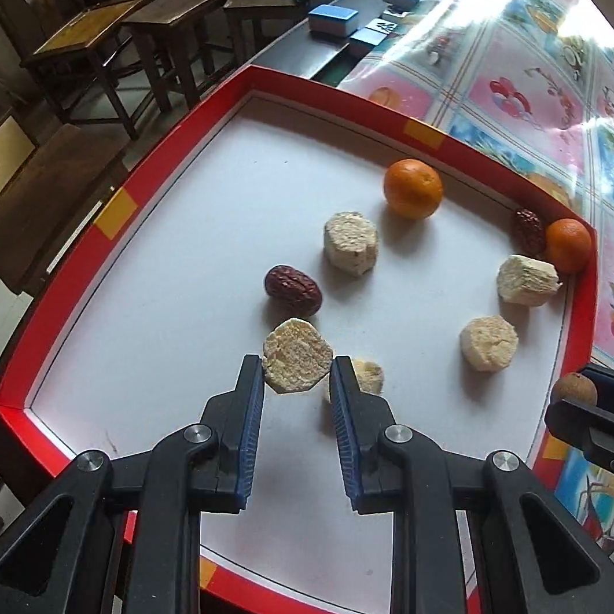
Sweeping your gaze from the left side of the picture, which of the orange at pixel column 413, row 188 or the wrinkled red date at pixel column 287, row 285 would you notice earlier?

the wrinkled red date

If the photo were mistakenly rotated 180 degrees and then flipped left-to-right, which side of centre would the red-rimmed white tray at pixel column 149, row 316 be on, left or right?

left

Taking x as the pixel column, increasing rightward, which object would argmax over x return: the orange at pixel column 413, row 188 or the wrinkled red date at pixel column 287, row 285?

the orange

